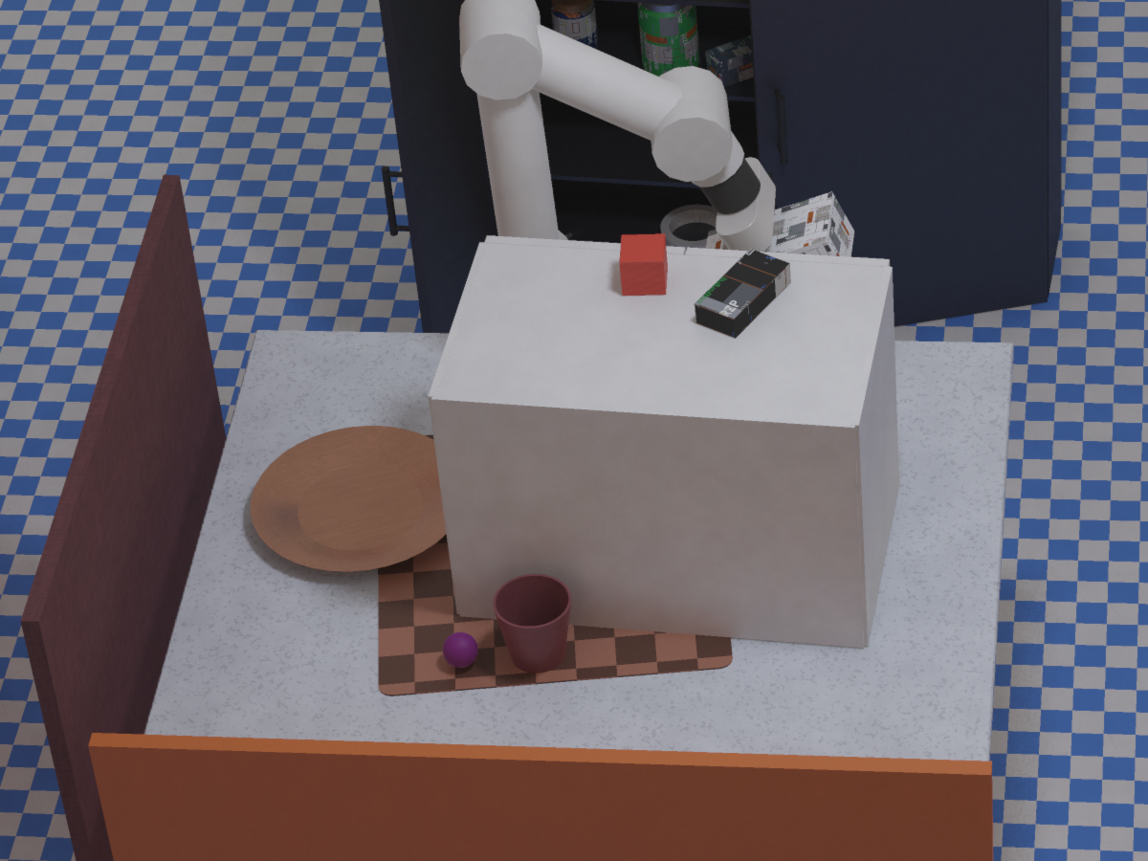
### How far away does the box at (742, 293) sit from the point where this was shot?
4.41 m

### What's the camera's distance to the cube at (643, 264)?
4.44 m

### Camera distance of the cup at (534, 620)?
4.53 m

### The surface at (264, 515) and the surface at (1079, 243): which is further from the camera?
The surface at (1079, 243)

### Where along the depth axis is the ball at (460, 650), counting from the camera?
4.49 m

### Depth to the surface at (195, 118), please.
6.39 m

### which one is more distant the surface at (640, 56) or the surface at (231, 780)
The surface at (640, 56)

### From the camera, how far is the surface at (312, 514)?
4.72 m

